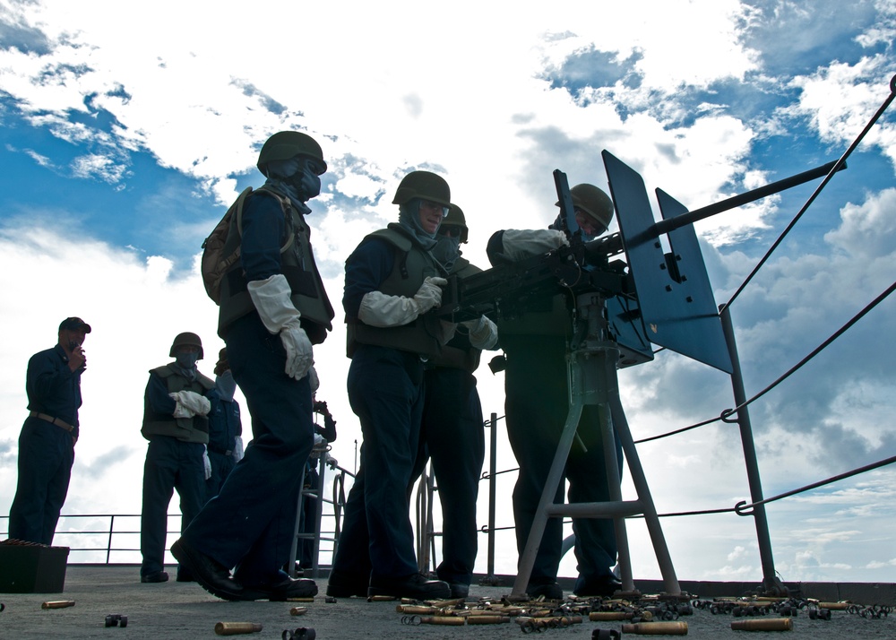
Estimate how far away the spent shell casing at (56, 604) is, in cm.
271.5
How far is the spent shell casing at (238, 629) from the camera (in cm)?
179.6
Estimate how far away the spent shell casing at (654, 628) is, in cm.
184.0
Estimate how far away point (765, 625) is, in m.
1.950
